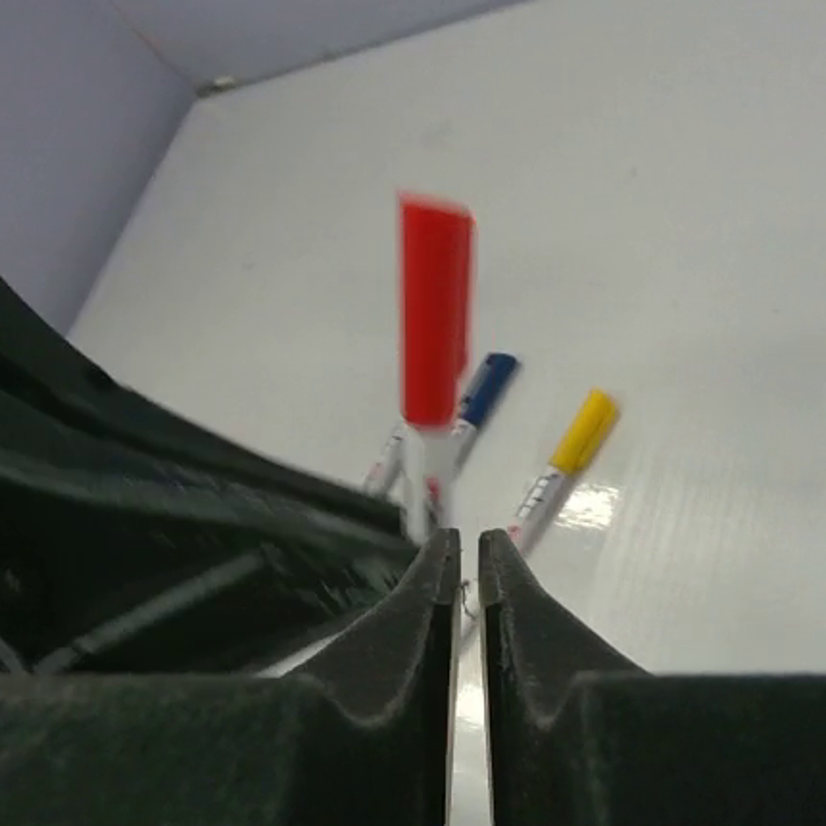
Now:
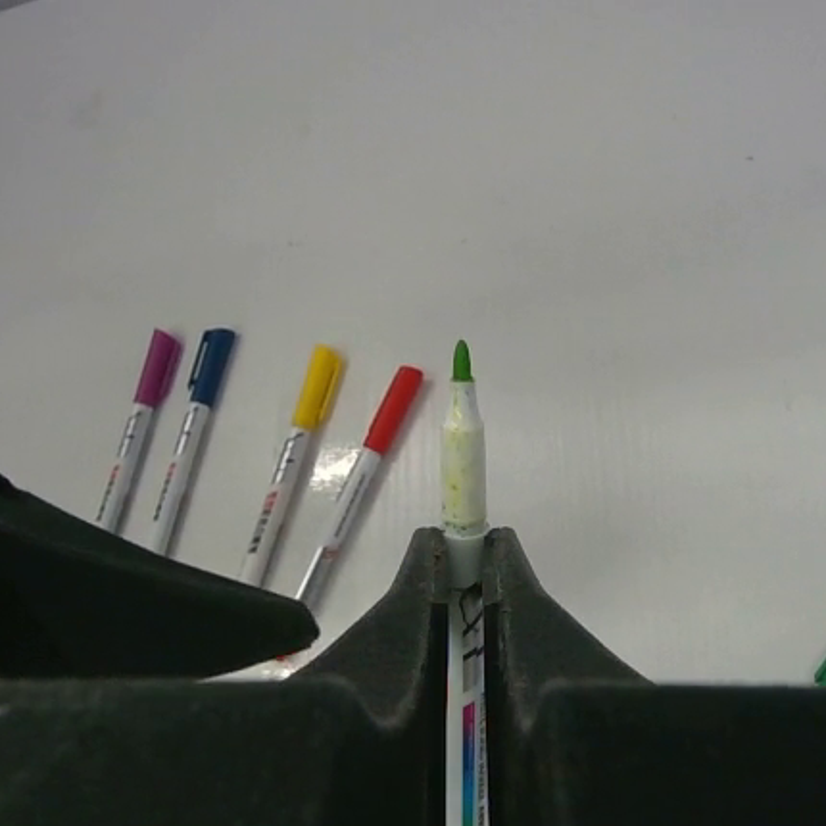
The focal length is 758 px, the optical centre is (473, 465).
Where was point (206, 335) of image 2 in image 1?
[489, 357]
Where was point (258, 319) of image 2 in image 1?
[543, 353]
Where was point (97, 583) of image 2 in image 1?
moved
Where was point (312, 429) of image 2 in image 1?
[568, 472]
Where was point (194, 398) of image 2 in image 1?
[463, 416]
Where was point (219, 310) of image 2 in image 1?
[507, 336]
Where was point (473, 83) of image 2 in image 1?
[825, 140]
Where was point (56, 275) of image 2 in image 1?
[372, 279]
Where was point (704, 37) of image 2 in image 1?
out of view
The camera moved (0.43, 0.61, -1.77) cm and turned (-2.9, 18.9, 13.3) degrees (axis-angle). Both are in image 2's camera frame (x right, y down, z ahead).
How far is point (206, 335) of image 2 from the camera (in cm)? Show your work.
Match in image 1: (489, 357)
Lens distortion: small
Corrected for the turn = (489, 357) rotated by (2.9, -18.9, -13.3) degrees = (200, 340)
Disparity in x = 200 - 206 = -6 px, too small to triangulate
Depth ≈ 38.2 cm
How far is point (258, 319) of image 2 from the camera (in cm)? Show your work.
Match in image 1: (543, 353)
Lens distortion: small
Corrected for the turn = (543, 353) rotated by (2.9, -18.9, -13.3) degrees = (257, 326)
Disparity in y = 326 - 319 = 7 px, too small to triangulate
Depth ≈ 38.9 cm
